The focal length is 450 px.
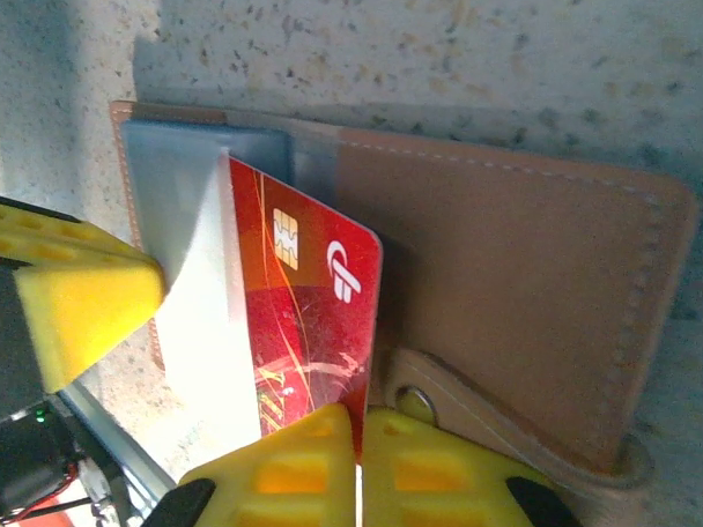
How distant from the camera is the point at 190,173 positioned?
110mm

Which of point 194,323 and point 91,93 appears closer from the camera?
point 194,323

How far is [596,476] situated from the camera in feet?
0.23

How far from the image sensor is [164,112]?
0.14 meters

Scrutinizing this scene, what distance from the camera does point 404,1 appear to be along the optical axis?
0.08m

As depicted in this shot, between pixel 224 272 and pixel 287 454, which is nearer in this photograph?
pixel 287 454

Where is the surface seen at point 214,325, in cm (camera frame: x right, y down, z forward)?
(-3.9, 1.7, 12.7)

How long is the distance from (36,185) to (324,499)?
10.33 inches

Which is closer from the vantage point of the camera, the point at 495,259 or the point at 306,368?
the point at 495,259

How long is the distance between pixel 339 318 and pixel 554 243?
3.9 centimetres

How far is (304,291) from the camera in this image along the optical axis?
0.297 feet

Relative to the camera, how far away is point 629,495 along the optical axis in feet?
0.24

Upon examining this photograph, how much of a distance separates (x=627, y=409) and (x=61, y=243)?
5.52 inches

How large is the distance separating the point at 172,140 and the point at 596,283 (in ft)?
0.32

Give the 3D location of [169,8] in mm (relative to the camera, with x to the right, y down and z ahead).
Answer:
(-49, -69, 121)

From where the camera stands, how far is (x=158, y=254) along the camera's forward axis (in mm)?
138

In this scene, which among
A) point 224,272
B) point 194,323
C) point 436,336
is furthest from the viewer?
point 194,323

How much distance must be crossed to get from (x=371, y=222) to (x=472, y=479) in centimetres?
4.9

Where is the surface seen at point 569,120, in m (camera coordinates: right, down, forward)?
(0.032, -0.021, 0.067)

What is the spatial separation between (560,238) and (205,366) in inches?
4.42

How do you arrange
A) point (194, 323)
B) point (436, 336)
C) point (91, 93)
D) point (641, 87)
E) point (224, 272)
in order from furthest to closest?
point (91, 93)
point (194, 323)
point (224, 272)
point (436, 336)
point (641, 87)

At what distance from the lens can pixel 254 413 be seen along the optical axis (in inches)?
4.99

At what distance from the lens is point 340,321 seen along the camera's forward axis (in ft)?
0.28
